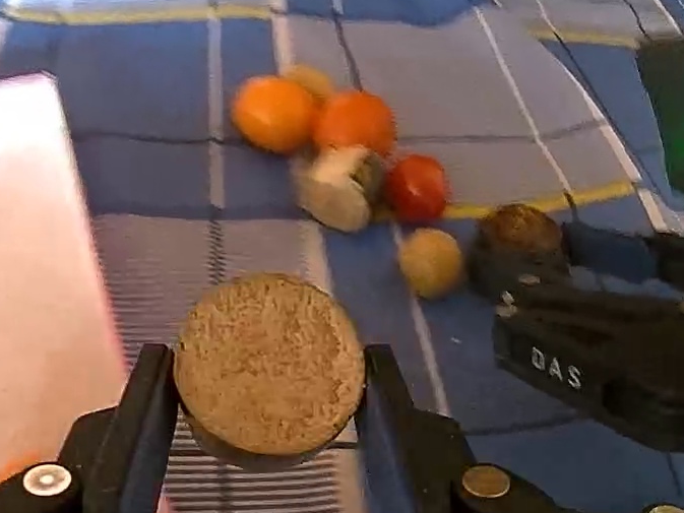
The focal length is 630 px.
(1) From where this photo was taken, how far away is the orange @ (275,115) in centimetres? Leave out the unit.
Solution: 28.6
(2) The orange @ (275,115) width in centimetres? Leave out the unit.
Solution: 3.9
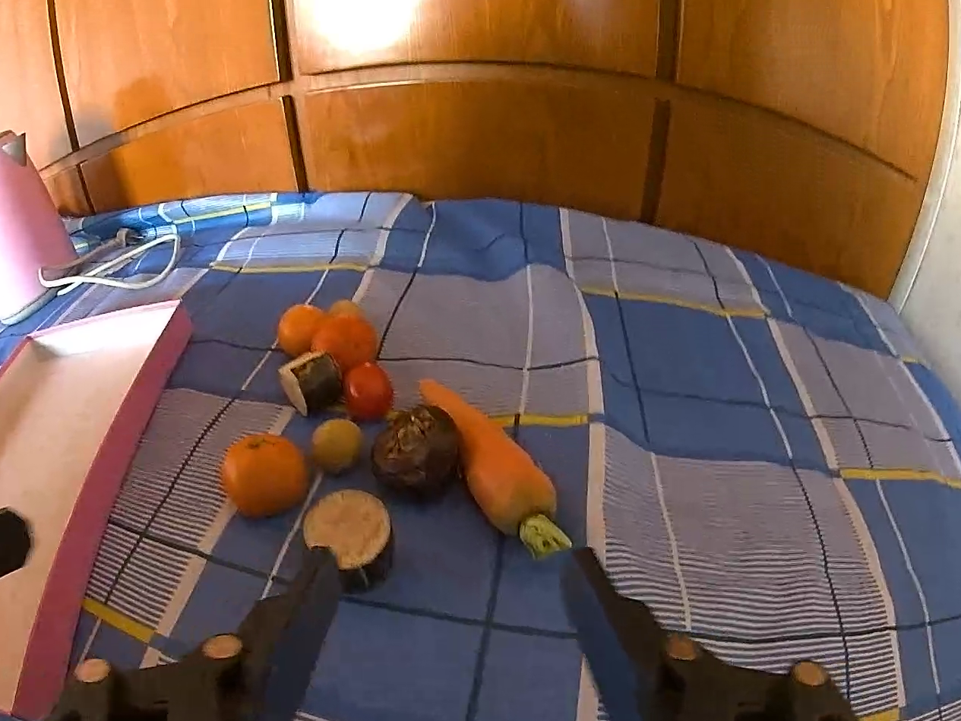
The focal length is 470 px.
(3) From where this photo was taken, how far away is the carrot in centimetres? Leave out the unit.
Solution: 18.4
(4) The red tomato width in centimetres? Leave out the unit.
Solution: 2.6
